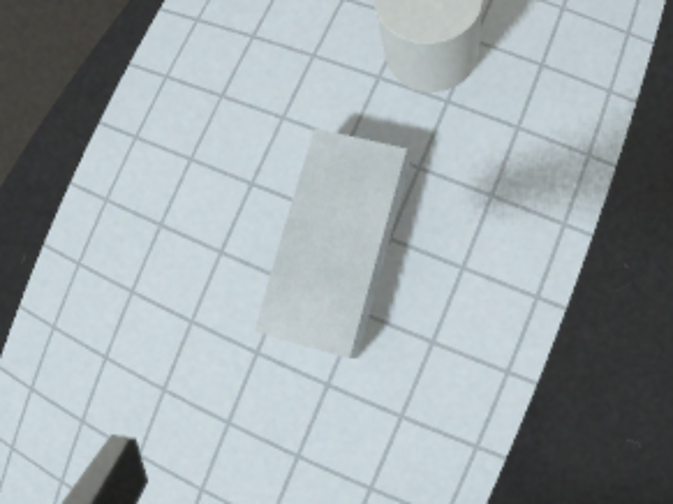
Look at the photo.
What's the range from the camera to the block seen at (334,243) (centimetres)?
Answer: It's 23.7 centimetres away.
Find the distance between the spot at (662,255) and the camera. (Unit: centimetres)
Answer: Estimated at 23.5 centimetres.
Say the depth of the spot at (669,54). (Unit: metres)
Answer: It's 0.247 metres away.
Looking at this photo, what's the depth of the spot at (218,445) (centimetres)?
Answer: That's 25.3 centimetres.
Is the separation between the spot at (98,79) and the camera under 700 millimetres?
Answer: Yes
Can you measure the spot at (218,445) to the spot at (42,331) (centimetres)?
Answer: It comes to 9.9 centimetres.
